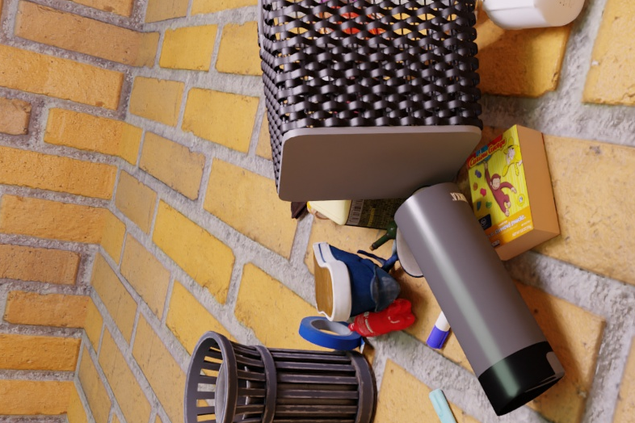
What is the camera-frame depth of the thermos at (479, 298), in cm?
79.0
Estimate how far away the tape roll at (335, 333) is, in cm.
109.2
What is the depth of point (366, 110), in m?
1.103
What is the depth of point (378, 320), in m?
1.018
